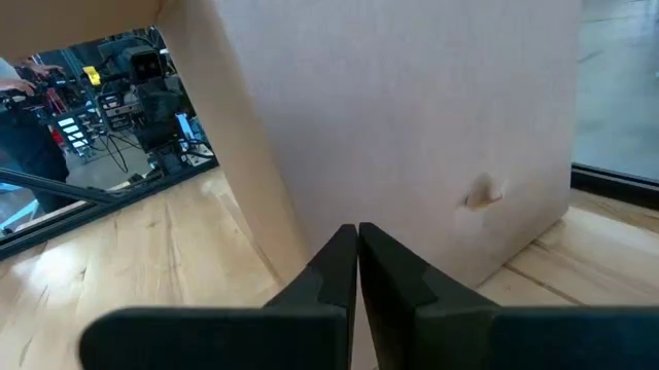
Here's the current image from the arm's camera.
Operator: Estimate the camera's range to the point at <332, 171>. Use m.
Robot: 0.177 m
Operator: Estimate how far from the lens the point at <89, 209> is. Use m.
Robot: 0.657 m
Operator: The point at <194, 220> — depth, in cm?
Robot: 54.3 cm
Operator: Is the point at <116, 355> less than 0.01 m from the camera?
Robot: no
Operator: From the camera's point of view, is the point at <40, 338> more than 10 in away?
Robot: yes
